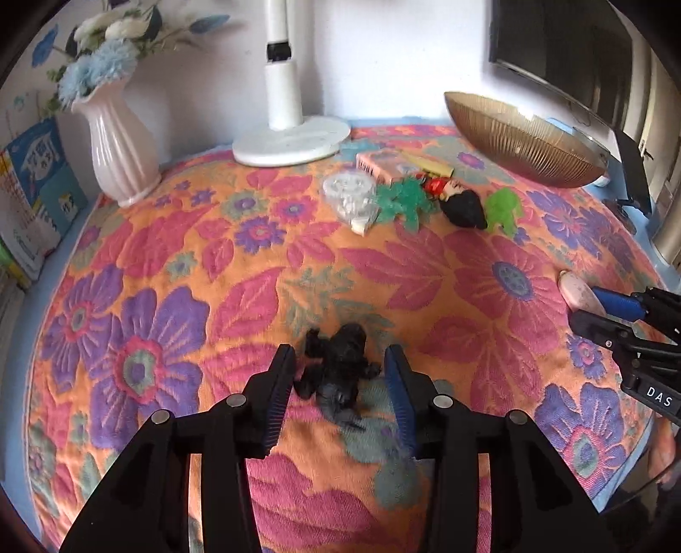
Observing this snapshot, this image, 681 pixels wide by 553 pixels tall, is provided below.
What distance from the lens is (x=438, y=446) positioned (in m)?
0.062

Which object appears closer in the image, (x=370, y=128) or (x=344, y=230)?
(x=344, y=230)

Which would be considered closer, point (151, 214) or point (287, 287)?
point (287, 287)

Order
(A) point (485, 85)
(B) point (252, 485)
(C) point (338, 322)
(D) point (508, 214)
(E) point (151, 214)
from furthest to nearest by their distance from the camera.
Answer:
(A) point (485, 85) → (E) point (151, 214) → (D) point (508, 214) → (C) point (338, 322) → (B) point (252, 485)

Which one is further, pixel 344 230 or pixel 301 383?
pixel 344 230

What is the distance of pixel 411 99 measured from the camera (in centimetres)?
39.8

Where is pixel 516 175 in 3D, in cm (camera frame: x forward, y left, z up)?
(25.9, -23.1, 14.1)

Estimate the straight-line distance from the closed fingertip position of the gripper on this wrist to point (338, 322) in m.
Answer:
0.018

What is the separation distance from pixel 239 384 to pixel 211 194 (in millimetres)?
199

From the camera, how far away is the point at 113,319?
5.39 inches

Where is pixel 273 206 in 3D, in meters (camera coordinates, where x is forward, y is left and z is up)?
(0.213, 0.055, 0.067)

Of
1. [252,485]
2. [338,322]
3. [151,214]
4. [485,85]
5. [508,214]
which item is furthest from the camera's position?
[485,85]

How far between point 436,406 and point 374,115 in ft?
1.622

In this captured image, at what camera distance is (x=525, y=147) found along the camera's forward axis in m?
0.197

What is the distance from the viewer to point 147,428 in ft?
0.182

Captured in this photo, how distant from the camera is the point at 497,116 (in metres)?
0.329

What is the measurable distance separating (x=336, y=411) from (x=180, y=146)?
46.2cm

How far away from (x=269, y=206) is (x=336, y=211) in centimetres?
6.2

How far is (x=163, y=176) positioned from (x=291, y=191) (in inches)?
8.61

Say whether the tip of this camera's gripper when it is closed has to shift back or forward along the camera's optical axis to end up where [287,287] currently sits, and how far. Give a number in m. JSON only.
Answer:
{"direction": "forward", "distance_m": 0.026}

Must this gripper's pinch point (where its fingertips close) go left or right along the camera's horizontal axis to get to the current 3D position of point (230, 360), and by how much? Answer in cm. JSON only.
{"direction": "left", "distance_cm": 5.7}

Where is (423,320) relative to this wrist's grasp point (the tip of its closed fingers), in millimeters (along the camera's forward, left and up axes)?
(9, -48, 15)

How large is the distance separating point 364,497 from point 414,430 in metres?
0.051

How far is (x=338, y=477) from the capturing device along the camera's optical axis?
0.090m

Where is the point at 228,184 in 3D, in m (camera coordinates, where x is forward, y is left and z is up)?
(0.243, 0.114, 0.104)

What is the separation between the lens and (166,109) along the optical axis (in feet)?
0.930

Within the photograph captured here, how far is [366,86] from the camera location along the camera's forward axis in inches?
14.37
